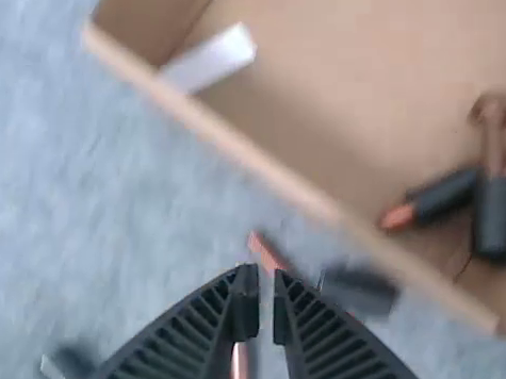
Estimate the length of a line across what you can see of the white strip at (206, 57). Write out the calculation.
Physical size ≈ 2.1 cm
Edges: (199, 45), (220, 79)
Size in pixels = √((220 − 199)² + (79 − 45)²) = 40 px
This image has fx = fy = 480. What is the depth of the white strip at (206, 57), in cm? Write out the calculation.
Distance = focal length × physical size ÷ size in pixels = 480 × 2.1 ÷ 40 = 25.2 cm
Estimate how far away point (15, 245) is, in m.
0.234
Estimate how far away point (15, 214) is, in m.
0.236
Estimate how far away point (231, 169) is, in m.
0.238
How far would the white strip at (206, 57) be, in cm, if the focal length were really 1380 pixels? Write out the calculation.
Distance = focal length × physical size ÷ size in pixels = 1380 × 2.1 ÷ 40 = 72.5 cm
